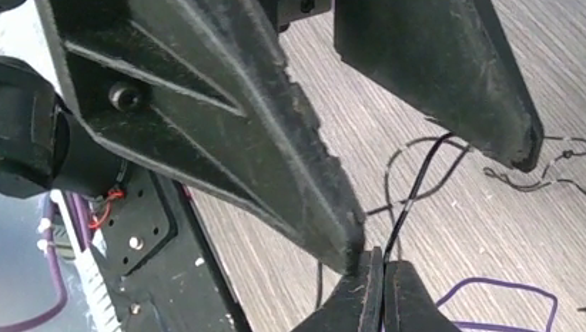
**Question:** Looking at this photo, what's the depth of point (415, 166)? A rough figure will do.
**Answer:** About 39 centimeters.

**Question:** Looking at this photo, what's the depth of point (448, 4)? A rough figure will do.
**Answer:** About 14 centimeters.

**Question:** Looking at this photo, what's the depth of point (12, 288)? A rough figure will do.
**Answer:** About 63 centimeters.

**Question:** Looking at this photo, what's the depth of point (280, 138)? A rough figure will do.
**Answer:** About 12 centimeters.

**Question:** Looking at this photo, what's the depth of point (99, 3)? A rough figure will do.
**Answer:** About 14 centimeters.

